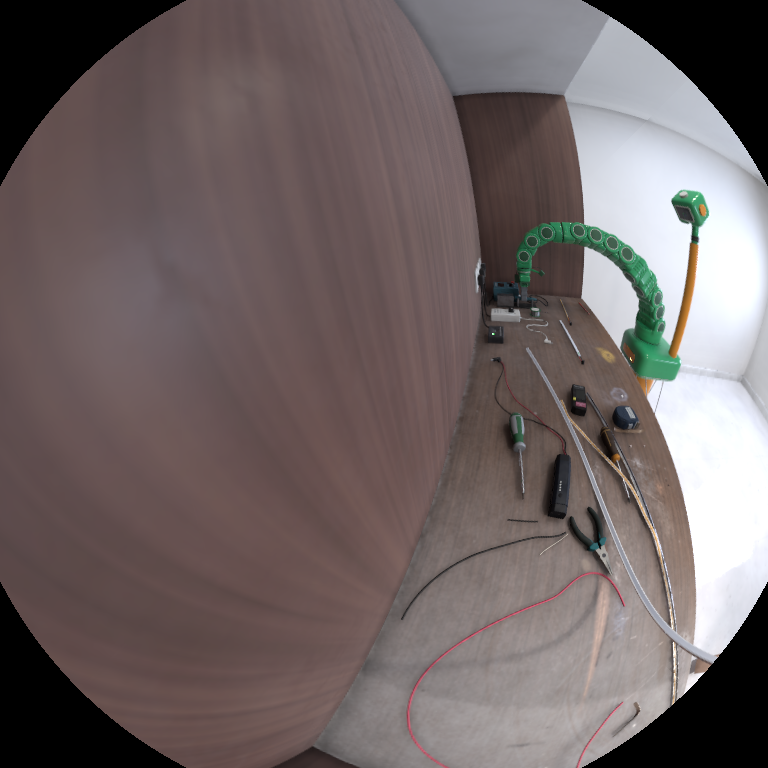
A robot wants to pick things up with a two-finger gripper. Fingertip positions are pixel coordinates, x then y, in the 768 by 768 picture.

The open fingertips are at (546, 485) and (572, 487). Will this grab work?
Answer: Yes

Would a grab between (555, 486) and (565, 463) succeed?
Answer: No

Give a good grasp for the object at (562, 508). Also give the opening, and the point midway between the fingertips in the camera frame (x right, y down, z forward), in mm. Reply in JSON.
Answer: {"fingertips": [[546, 485], [572, 488]], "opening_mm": 57, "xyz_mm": [345, 202, 402]}

